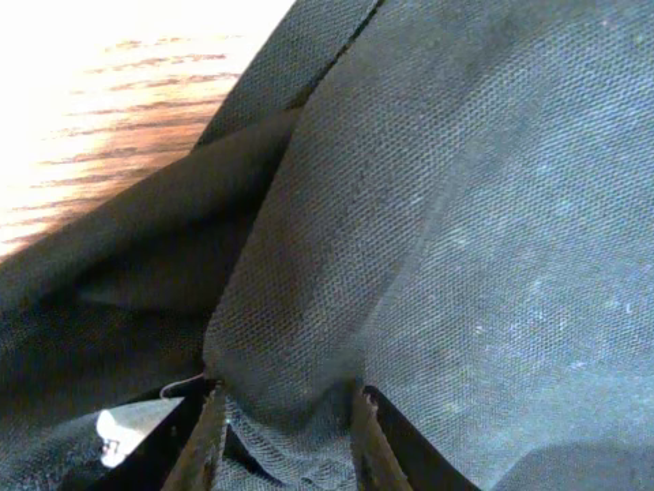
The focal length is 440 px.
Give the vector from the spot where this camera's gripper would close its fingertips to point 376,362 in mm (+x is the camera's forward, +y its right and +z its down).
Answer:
(2, 19, -9)

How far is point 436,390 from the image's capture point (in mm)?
102

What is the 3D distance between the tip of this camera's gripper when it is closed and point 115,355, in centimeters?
4.3

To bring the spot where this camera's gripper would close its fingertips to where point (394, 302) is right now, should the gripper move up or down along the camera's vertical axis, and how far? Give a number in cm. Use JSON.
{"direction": "up", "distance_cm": 2.2}

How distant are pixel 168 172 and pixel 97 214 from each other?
0.019 meters

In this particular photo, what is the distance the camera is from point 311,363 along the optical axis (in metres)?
0.086

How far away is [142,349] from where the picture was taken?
101mm

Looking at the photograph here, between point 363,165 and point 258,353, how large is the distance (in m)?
0.041

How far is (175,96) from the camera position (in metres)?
0.098

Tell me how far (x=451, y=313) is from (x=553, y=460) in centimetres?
7.2

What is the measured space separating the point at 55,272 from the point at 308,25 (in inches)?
3.14

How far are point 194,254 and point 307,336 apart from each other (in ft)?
0.113

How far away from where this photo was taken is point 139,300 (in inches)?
3.91

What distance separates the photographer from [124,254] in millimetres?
97

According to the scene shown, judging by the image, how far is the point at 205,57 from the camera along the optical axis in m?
0.097

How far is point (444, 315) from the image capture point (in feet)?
0.317

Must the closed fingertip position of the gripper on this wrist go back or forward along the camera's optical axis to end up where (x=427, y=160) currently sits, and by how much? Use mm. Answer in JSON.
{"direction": "back", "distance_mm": 17}

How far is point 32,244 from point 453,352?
0.330 feet

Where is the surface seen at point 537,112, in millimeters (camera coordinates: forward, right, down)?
(84, 38, -24)

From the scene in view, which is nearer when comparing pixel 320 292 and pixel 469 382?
pixel 320 292

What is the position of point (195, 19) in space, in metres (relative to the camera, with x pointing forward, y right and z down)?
(0.095, -0.029, -0.050)

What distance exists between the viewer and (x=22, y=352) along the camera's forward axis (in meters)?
0.098

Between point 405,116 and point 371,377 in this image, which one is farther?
point 371,377

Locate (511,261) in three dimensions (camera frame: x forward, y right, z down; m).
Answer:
(0.097, 0.039, 0.003)
